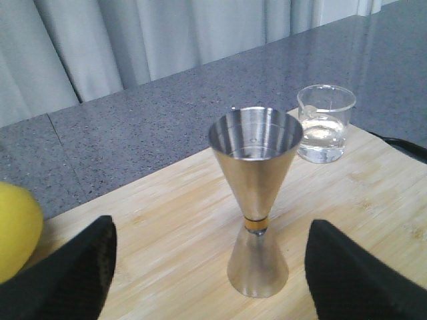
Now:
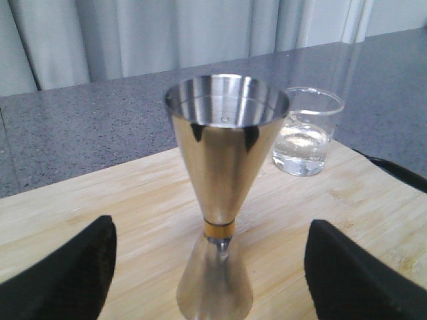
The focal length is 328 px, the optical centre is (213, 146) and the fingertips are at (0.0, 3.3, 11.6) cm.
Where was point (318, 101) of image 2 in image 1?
[333, 95]
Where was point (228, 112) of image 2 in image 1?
[256, 134]
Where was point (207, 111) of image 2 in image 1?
[238, 135]
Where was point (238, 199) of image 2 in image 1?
[269, 201]
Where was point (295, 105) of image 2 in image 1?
[313, 99]
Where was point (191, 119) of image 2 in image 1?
[227, 145]
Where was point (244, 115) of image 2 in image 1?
[269, 136]
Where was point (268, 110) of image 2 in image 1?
[288, 134]
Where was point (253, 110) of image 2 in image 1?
[276, 133]
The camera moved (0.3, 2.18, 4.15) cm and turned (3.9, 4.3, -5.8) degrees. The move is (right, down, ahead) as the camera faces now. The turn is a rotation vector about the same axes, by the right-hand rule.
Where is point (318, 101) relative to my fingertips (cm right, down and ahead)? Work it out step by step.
Same point in image 1: (333, 95)
Lens distortion: small
Corrected for the turn = (333, 95) rotated by (-3.9, -4.3, 5.8) degrees = (308, 129)
Shift in y = 129 − 101 = 28 px
Pixels from centre = 129 − 146 = -17 px
Depth = (focal length × move down − pixels from centre × move ahead) ÷ shift = (328 × 2.18 − (-17) × 4.15) ÷ 28 = (715.04 − (-70.55)) ÷ 28 = 785.59 ÷ 28 = 28.1 cm
Right of the camera = (x − centre x) × depth ÷ focal length = (318 − 213) × 28.1 ÷ 328 = 9.0 cm
Down from the camera = (y − centre y) × depth ÷ focal length = (101 − 146) × 28.1 ÷ 328 = -3.9 cm
From the fingertips = (right, down, depth) − fingertips = (9.0, -3.9, 28.1) − (0.0, 3.3, 11.6) = (9.0, -7.2, 16.5) cm
Between the fingers? no
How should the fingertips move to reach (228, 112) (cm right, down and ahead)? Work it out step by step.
Same point in image 1: (256, 134)
Lens distortion: small
Corrected for the turn = (256, 134) rotated by (-3.9, -4.3, 5.8) degrees = (231, 159)
Shift in y = 159 − 112 = 47 px
Pixels from centre = 159 − 146 = 13 px
Depth = (focal length × move down − pixels from centre × move ahead) ÷ shift = (328 × 2.18 − 13 × 4.15) ÷ 47 = (715.04 − 53.95) ÷ 47 = 661.09 ÷ 47 = 14.1 cm
Right of the camera = (x − centre x) × depth ÷ focal length = (228 − 213) × 14.1 ÷ 328 = 0.6 cm
Down from the camera = (y − centre y) × depth ÷ focal length = (112 − 146) × 14.1 ÷ 328 = -1.5 cm
From the fingertips = (right, down, depth) − fingertips = (0.6, -1.5, 14.1) − (0.0, 3.3, 11.6) = (0.6, -4.8, 2.5) cm
Between the fingers? no
